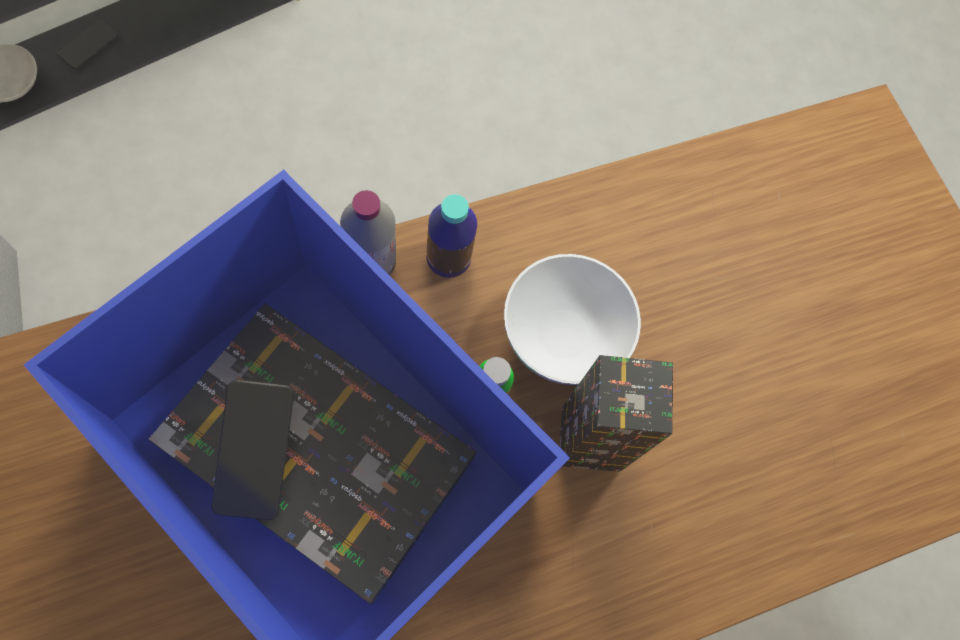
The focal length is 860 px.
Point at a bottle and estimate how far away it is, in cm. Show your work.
Location: (451, 237)
Endpoints: (427, 234), (474, 237)
Size in pixels = sqrt((474 - 427)^2 + (237 - 234)^2) = 47 px
Actual size: about 5.4 cm
Depth = focal length * actual size / size in pixels = 860 * 5.4 / 47 = 98.8 cm
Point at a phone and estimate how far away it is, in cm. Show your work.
Location: (252, 450)
Endpoints: (244, 517), (261, 382)
Size in pixels = sqrt((261 - 244)^2 + (517 - 382)^2) = 136 px
Actual size: about 14.1 cm
Depth = focal length * actual size / size in pixels = 860 * 14.1 / 136 = 89.2 cm
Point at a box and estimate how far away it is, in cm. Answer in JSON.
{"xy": [617, 413], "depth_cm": 81.3}
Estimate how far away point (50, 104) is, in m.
2.064
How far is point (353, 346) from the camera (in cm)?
103.0
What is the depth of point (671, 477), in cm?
101.2
